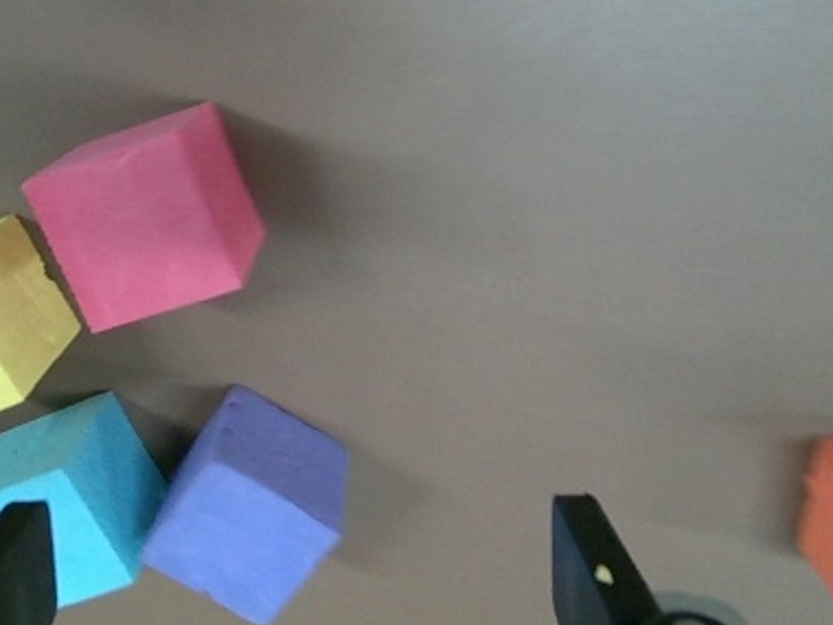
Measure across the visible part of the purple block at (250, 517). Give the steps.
Physical size ~ 7.8 cm
Endpoints: (209, 595), (303, 421)
Size in pixels = sqrt((303 - 209)**2 + (595 - 421)**2) = 198 px
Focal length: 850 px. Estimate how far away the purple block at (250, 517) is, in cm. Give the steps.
Depth = focal length * physical size / size in pixels = 850 * 7.8 / 198 = 33.5 cm
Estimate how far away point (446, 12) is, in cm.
32.0
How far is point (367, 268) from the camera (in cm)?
35.4
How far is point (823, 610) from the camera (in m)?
0.394
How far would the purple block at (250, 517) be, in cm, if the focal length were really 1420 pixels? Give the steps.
Depth = focal length * physical size / size in pixels = 1420 * 7.8 / 198 = 55.9 cm
